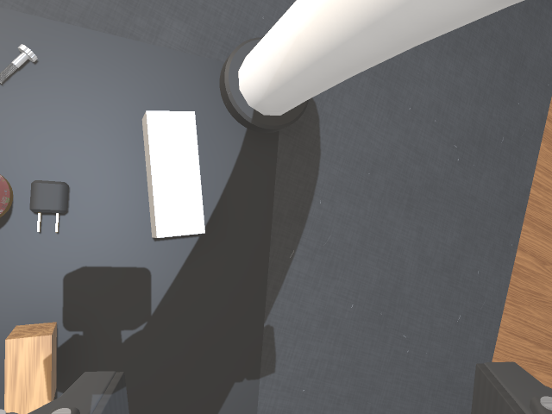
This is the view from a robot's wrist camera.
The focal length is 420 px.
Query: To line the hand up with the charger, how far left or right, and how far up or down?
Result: left 18.1 cm and up 1.3 cm
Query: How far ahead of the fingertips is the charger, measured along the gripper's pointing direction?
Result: 21.9 cm
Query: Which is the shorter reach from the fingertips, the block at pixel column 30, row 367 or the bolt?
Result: the block
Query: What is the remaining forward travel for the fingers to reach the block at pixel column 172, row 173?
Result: 24.8 cm
